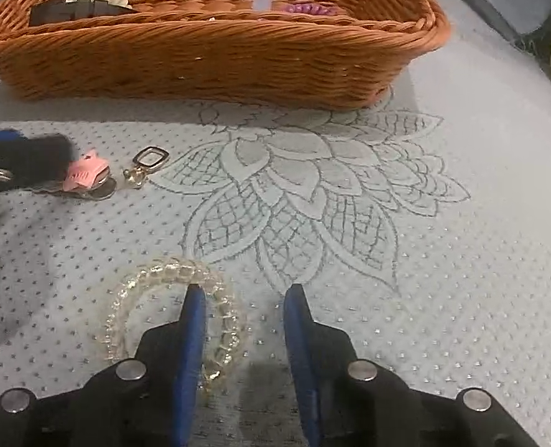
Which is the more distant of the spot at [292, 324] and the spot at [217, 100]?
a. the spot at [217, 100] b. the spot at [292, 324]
a
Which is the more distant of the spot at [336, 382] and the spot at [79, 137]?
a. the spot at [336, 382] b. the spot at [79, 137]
b
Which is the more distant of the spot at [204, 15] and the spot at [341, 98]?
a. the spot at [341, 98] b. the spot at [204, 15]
a
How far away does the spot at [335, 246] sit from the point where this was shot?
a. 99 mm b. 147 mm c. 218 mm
b
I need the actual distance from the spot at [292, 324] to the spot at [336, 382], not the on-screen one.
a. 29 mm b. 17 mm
a
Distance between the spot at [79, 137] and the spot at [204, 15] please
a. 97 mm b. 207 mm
a
